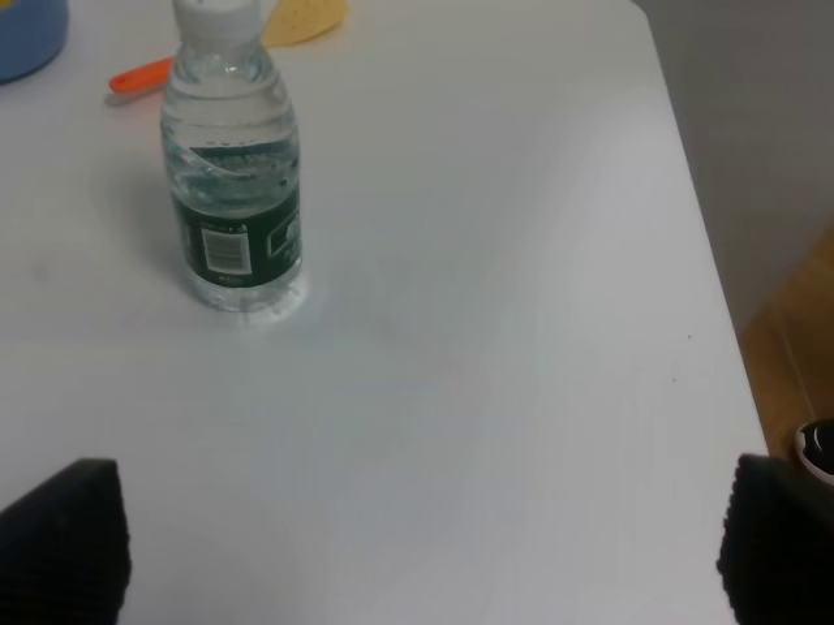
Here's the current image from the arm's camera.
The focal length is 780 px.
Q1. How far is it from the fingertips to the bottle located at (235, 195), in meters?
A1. 0.257 m

